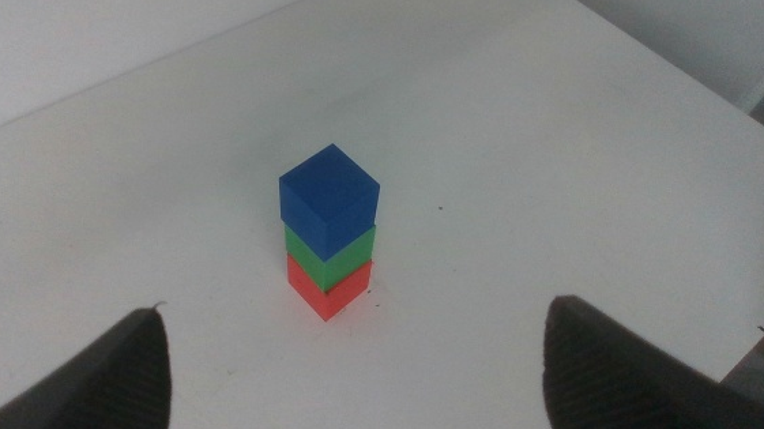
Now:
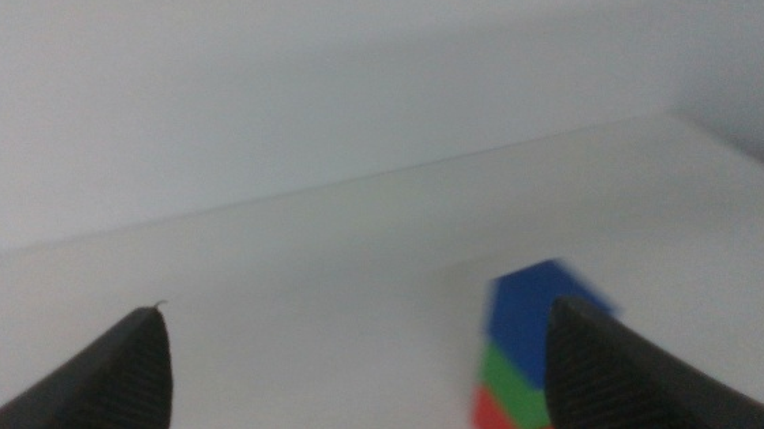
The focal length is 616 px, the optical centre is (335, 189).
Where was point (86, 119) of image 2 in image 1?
out of view
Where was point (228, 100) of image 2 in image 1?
[4, 0]
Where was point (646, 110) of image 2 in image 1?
out of view
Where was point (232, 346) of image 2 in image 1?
[74, 256]
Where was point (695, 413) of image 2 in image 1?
on the gripper
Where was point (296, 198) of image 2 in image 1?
[112, 86]
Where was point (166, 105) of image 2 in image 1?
out of view
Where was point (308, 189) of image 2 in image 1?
[124, 75]
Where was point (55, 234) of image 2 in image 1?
out of view
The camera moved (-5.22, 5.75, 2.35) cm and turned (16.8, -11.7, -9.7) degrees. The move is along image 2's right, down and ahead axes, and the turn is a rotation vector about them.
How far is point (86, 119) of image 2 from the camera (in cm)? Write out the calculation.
Same point in image 1: out of view, so can't triangulate
Estimated depth ≈ 57.4 cm
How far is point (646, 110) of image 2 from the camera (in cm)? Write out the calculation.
Same point in image 1: out of view, so can't triangulate
Estimated depth ≈ 89.5 cm
